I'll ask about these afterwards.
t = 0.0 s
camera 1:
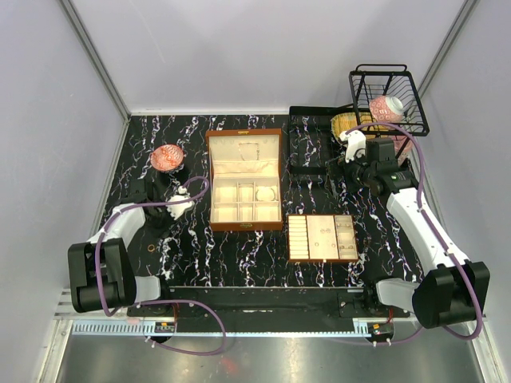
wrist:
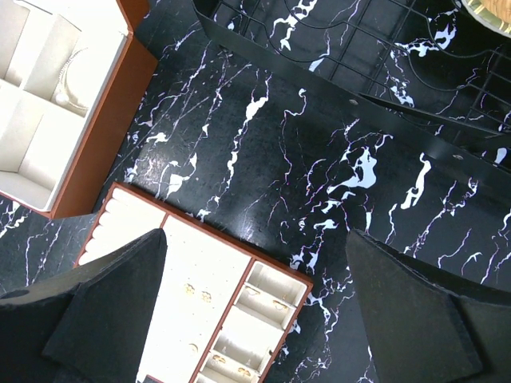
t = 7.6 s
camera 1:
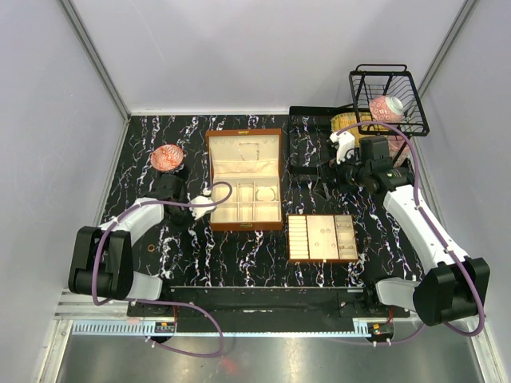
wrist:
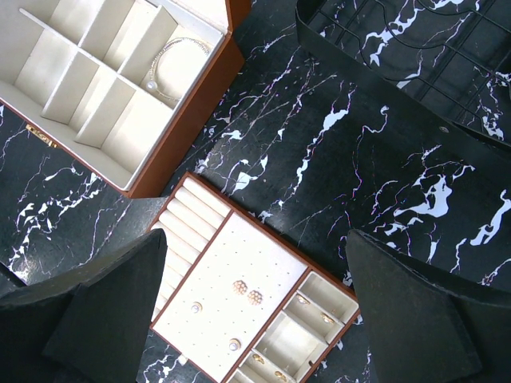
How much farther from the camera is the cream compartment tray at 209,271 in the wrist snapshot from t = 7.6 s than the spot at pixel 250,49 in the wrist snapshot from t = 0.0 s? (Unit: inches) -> 1.8in
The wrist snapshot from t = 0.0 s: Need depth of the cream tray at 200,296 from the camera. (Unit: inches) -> about 11.6in
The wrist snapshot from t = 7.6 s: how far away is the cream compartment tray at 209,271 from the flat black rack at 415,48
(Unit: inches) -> about 11.6in
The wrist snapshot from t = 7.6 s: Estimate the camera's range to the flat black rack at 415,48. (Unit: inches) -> about 11.7in
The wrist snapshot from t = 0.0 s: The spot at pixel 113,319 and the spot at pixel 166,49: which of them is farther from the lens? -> the spot at pixel 166,49
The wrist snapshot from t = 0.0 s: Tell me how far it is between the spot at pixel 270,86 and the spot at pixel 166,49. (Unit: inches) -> about 4.4in
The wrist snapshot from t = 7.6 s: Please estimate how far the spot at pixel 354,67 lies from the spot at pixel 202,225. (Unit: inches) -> about 7.8in
